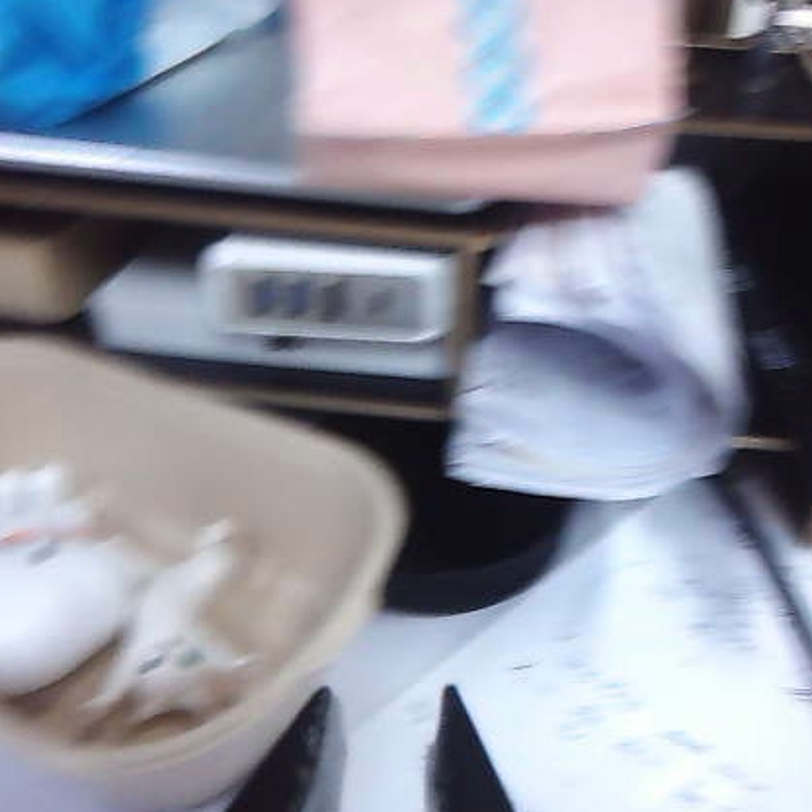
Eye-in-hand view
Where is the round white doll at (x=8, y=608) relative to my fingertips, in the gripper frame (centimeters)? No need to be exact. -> left by 12, down by 10 and forward by 10
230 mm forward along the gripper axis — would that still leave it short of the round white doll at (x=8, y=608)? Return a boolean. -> false
